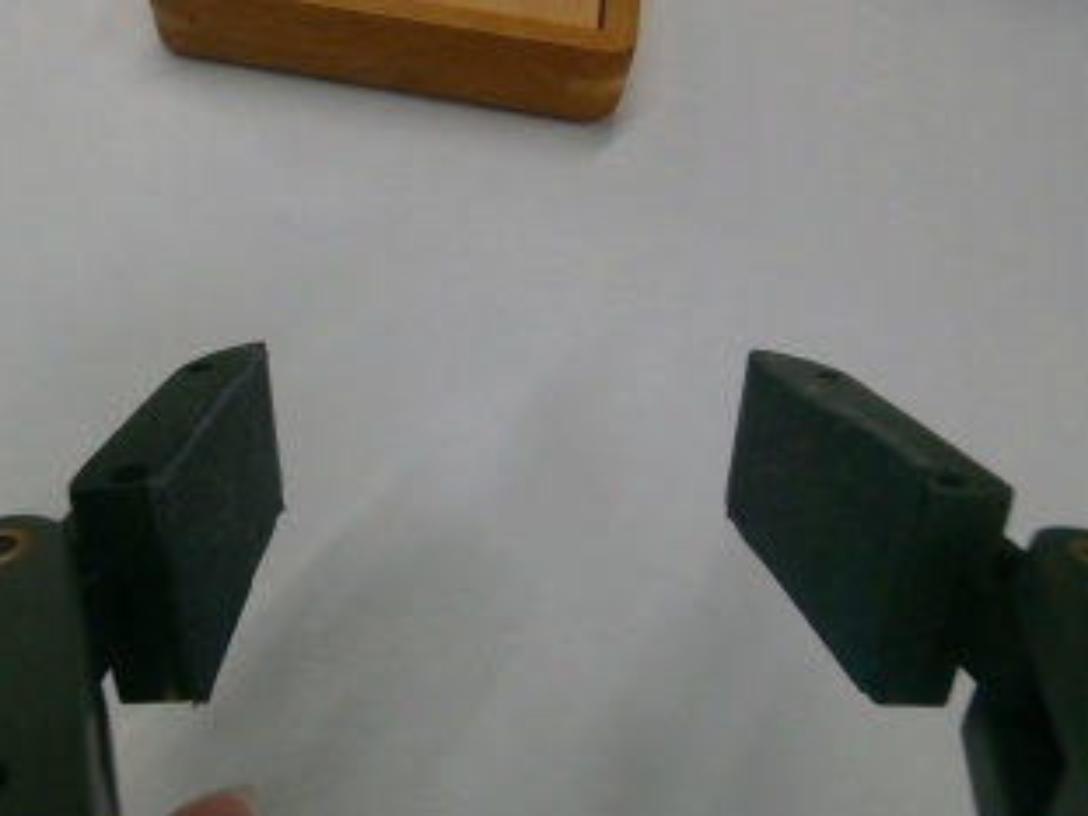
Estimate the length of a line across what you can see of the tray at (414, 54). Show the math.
Actual span ≈ 10.4 cm
Edge pixels: (218, 61), (631, 61)
Span in pixels = 631 - 218 = 413 px
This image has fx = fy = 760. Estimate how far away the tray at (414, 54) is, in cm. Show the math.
Depth = focal length * actual span / span in pixels = 760 * 10.4 / 413 = 19.1 cm
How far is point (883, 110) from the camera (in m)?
0.21
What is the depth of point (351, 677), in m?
0.12
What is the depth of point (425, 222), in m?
0.17
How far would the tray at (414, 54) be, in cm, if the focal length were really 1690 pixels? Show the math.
Depth = focal length * actual span / span in pixels = 1690 * 10.4 / 413 = 42.6 cm
